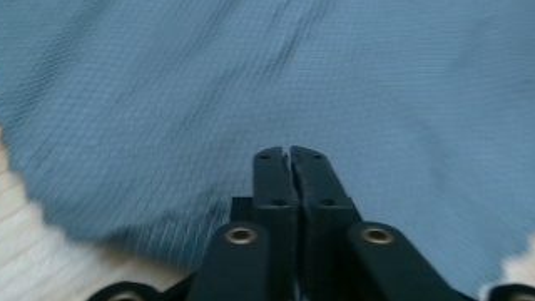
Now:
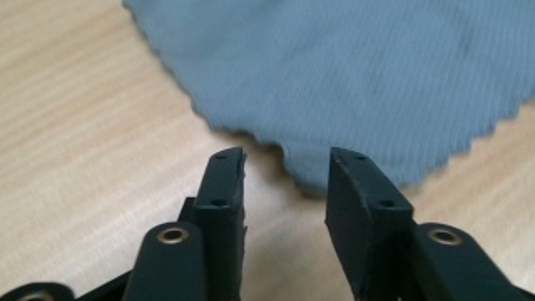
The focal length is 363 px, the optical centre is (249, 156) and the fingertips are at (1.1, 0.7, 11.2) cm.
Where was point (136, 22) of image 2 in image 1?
[9, 149]
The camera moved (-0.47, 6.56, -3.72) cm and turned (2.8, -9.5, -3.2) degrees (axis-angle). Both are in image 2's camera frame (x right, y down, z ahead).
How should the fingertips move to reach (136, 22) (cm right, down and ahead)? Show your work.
In image 1: (9, 149)
Lens distortion: small
With the camera's turn undone = (9, 149) rotated by (-2.8, 9.5, 3.2) degrees = (88, 156)
Disparity in y = 156 - 22 = 134 px
Pixels from centre = 156 - 156 = 0 px
Depth = (focal length * move down - pixels from centre * move ahead) / disparity = (363 * 6.56 - 0 * (-3.72)) / 134 = (2381.28 - 0) / 134 = 2381.28 / 134 = 17.8 cm
Right of the camera = (x - centre x) * depth / focal length = (136 - 249) * 17.8 / 363 = -5.5 cm
Down from the camera = (y - centre y) * depth / focal length = (22 - 156) * 17.8 / 363 = -6.6 cm
Offset = (right, down, depth) - fingertips = (-5.5, -6.6, 17.8) - (1.1, 0.7, 11.2) = (-6.6, -7.3, 6.6) cm
Would closing now pinch that exact spot? no
